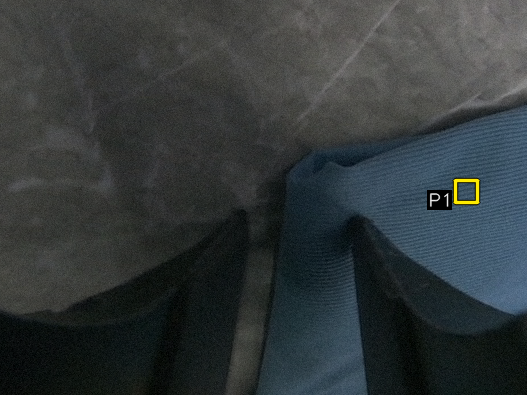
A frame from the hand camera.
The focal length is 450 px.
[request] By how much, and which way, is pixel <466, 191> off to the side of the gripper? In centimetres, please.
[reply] right 6.2
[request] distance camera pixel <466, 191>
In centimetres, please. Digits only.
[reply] 16.8
